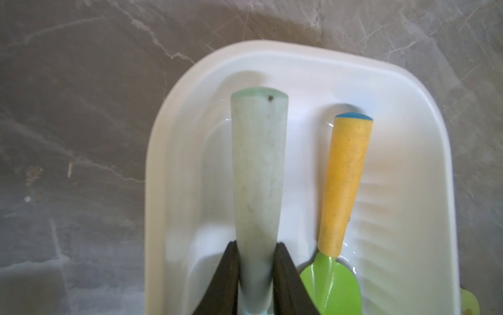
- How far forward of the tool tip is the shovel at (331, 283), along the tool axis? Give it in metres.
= 0.020
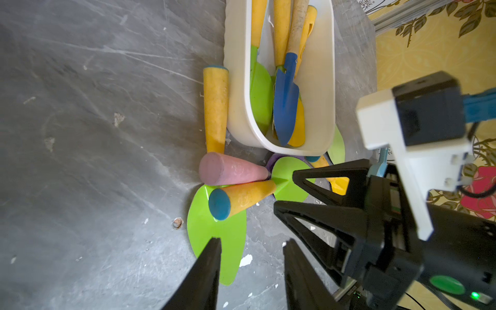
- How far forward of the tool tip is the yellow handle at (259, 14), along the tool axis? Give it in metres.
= 0.191
